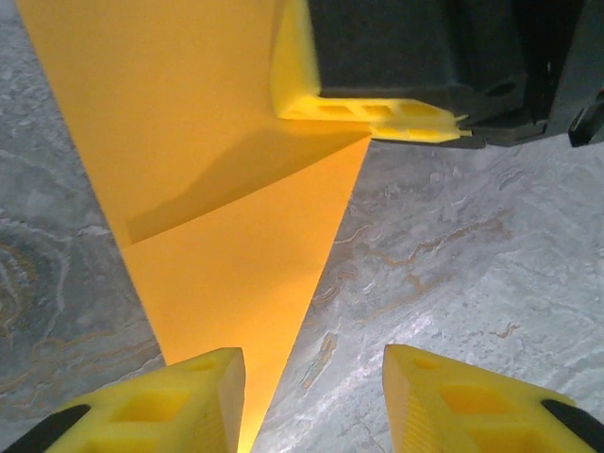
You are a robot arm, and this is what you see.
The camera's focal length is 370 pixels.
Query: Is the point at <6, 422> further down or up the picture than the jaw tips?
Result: Down
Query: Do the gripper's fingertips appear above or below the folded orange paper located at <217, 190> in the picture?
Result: Below
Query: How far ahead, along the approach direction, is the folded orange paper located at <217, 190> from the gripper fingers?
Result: 5.9 cm
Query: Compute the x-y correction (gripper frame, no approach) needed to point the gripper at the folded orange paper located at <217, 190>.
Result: Left 3.5 cm, then up 2.5 cm
